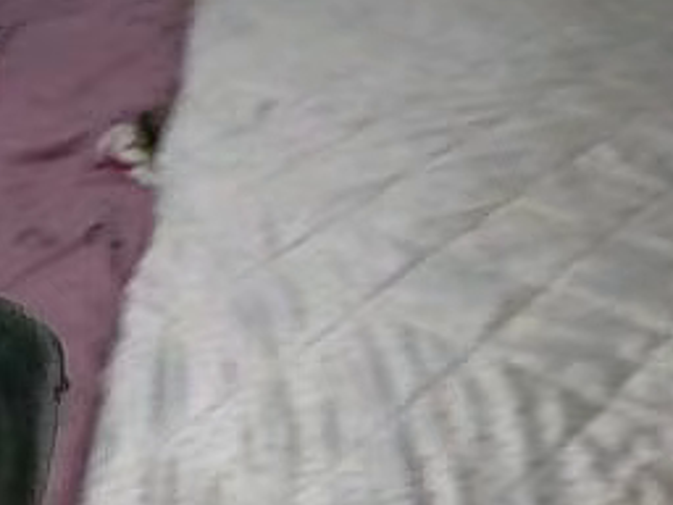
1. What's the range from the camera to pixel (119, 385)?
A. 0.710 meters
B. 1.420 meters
A
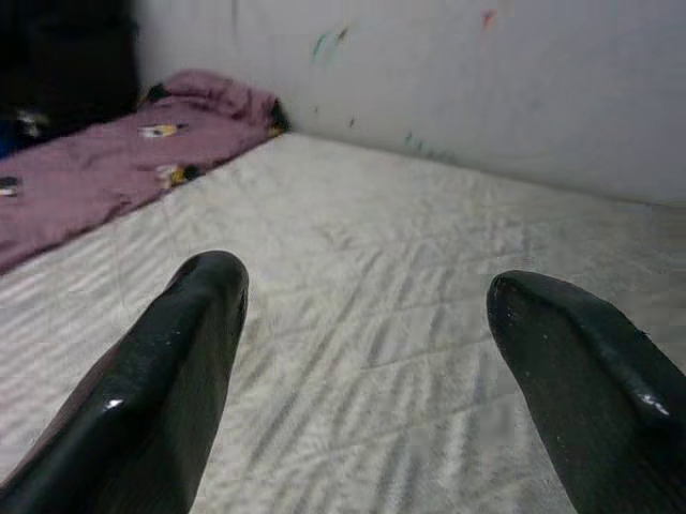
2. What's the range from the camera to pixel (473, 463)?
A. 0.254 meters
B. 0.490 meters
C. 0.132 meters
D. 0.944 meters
B
